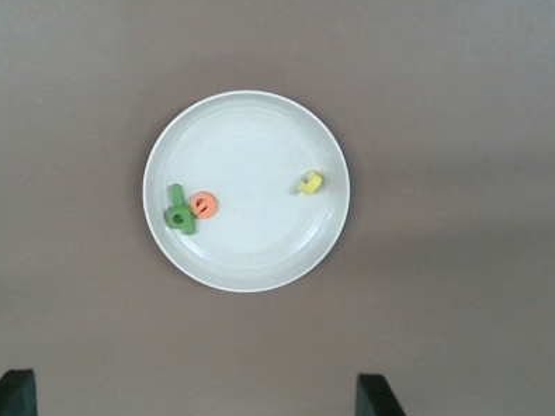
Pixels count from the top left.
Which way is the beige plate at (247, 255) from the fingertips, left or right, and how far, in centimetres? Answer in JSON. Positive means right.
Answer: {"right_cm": 2.6}
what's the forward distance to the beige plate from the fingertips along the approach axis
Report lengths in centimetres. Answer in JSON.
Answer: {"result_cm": 38.7}
